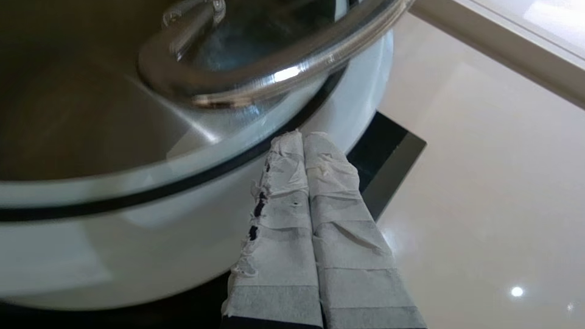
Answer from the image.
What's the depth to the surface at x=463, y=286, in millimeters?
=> ~284 millimeters
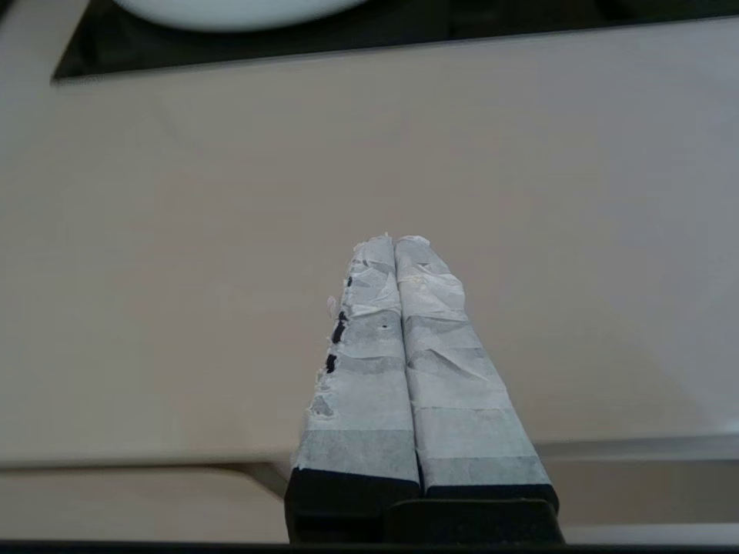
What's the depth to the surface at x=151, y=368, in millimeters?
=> ~235 millimeters
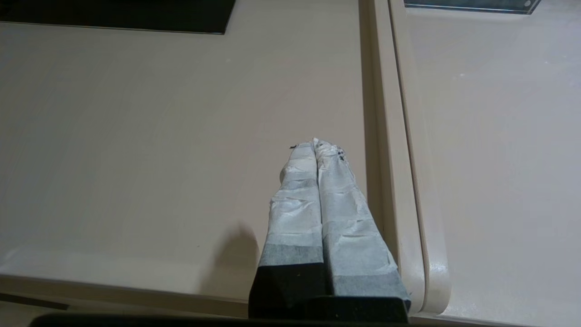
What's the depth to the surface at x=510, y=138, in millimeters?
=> ~250 millimeters
